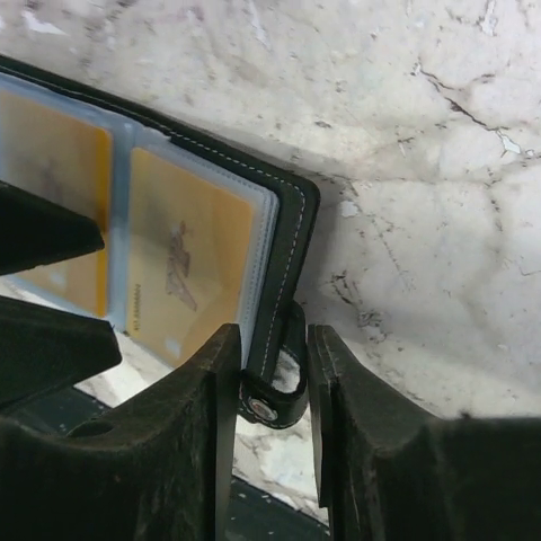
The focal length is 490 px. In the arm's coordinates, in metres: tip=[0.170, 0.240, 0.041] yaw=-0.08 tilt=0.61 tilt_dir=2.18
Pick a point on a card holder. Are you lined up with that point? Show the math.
Card holder: at (219, 258)
Spot straight below the gripper: (313, 292)
Gap right in the picture ≈ -0.030 m
Gap up in the picture ≈ 0.013 m
Picture right, in the arm's axes = (cos(yaw), sin(yaw)) = (cos(-0.08), sin(-0.08)) = (0.997, -0.080)
Picture up, in the arm's axes = (-sin(yaw), cos(yaw)) = (0.080, 0.997)
Move = gap right · picture right + gap up · picture up = -0.030 · (0.997, -0.080) + 0.013 · (0.080, 0.997) = (-0.029, 0.015) m
New position = tip + move = (0.170, 0.240) + (-0.029, 0.015) = (0.141, 0.255) m
Length of the move = √((-0.029)² + 0.015²) = 0.033 m
Lined up (within 0.02 m)? 0.033 ≥ 0.02, so no
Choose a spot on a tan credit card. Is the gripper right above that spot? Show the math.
Tan credit card: at (193, 220)
Spot straight below the gripper: (313, 292)
Gap right in the picture ≈ -0.039 m
Gap up in the picture ≈ 0.026 m
Picture right, in the arm's axes = (cos(yaw), sin(yaw)) = (cos(-0.08), sin(-0.08)) = (0.997, -0.080)
Picture up, in the arm's axes = (-sin(yaw), cos(yaw)) = (0.080, 0.997)
Move = gap right · picture right + gap up · picture up = -0.039 · (0.997, -0.080) + 0.026 · (0.080, 0.997) = (-0.037, 0.029) m
New position = tip + move = (0.170, 0.240) + (-0.037, 0.029) = (0.133, 0.269) m
Length of the move = √((-0.037)² + 0.029²) = 0.047 m
Lined up (within 0.02 m)? 0.047 ≥ 0.02, so no
